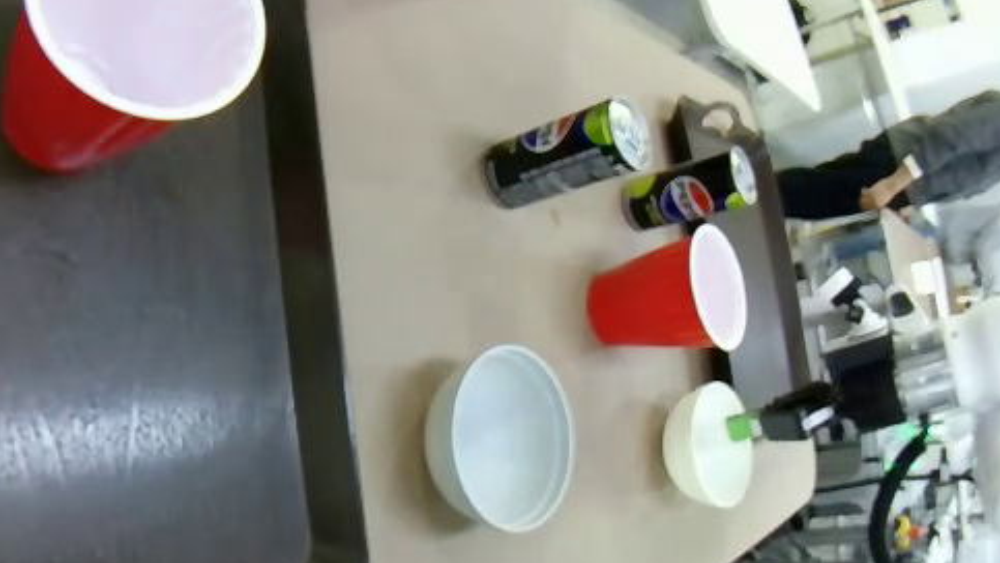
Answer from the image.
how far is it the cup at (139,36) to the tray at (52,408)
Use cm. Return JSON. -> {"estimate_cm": 16.8}
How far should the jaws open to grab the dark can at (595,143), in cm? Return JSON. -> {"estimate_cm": 4.7}
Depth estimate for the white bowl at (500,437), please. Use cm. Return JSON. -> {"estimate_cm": 48.8}
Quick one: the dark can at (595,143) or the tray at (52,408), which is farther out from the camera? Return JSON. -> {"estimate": "dark can"}
